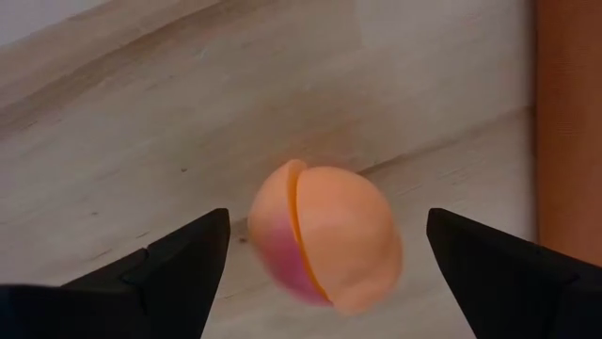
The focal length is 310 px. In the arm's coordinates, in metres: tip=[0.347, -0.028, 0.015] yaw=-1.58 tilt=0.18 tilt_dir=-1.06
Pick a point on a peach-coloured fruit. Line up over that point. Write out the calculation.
Peach-coloured fruit: pixel (326, 241)
Spot straight below the gripper: (331, 226)
Gap right in the picture ≈ -0.006 m
Gap up in the picture ≈ 0.004 m
Picture right, in the arm's axes = (cos(yaw), sin(yaw)) = (cos(-1.58), sin(-1.58)) = (-0.009, -1.000)
Picture up, in the arm's axes = (-sin(yaw), cos(yaw)) = (1.000, -0.009)
Move = gap right × picture right + gap up × picture up = -0.006 × (-0.009, -1.000) + 0.004 × (1.000, -0.009) = (0.004, 0.006) m
New position = tip + move = (0.347, -0.028) + (0.004, 0.006) = (0.351, -0.022) m
Distance to move = √(0.004² + 0.006²) = 0.007 m
Lined up already (within 0.02 m)? 0.007 < 0.02, so yes
